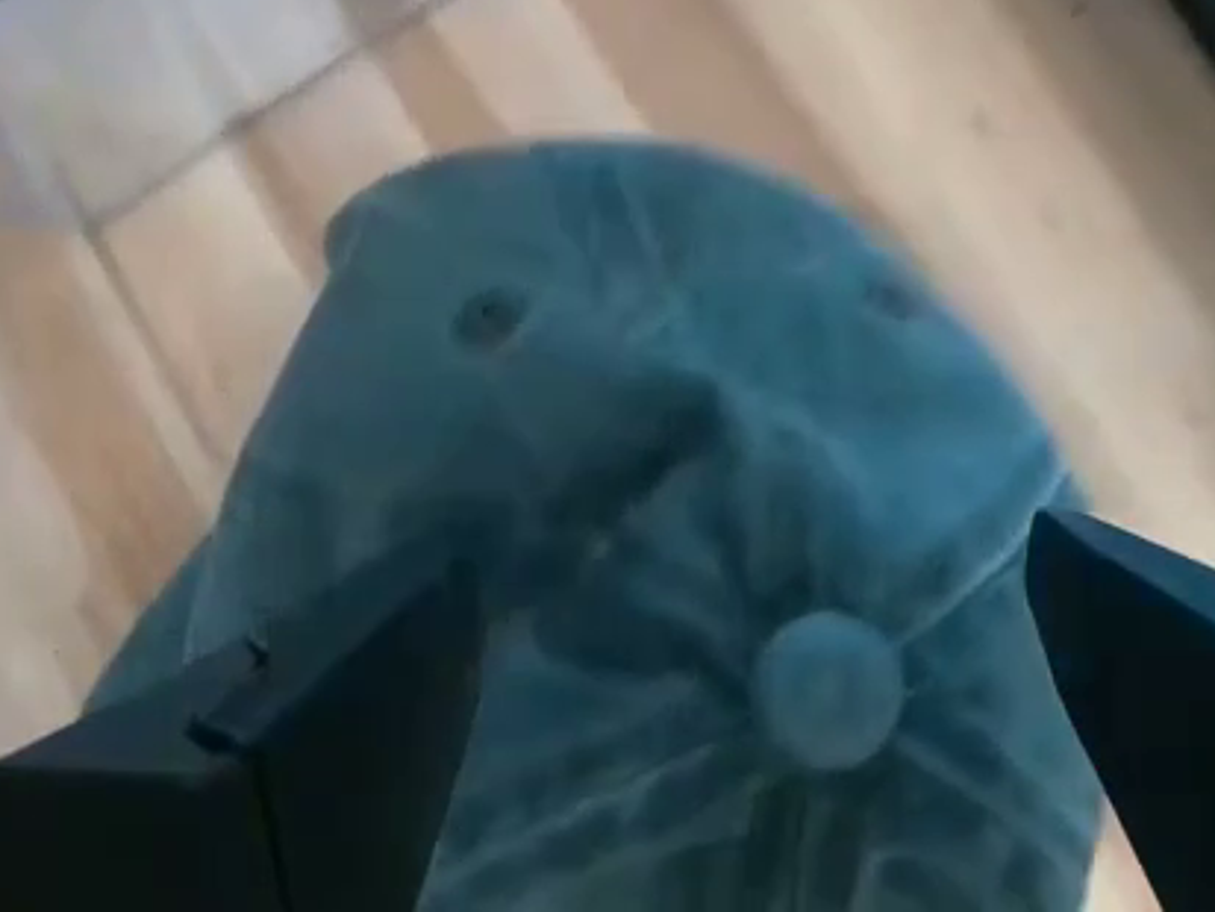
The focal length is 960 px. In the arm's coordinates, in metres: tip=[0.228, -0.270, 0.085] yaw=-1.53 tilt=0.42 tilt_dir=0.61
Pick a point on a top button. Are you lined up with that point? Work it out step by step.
Top button: at (825, 684)
Going straight down, the gripper lands at: (789, 538)
Gap right in the image ~ 0.004 m
Gap up in the image ~ -0.016 m
Image right, in the arm's axes = (cos(yaw), sin(yaw)) = (cos(-1.53), sin(-1.53)) = (0.041, -0.999)
Image up, in the arm's axes = (-sin(yaw), cos(yaw)) = (0.999, 0.041)
Move = gap right * image right + gap up * image up = 0.004 * (0.041, -0.999) + (-0.016) * (0.999, 0.041) = (-0.016, -0.005) m
New position = tip + move = (0.228, -0.270) + (-0.016, -0.005) = (0.212, -0.275) m
Distance to move = sqrt((-0.016)**2 + (-0.005)**2) = 0.017 m
Lined up (within 0.02 m)? 0.017 < 0.02, so yes
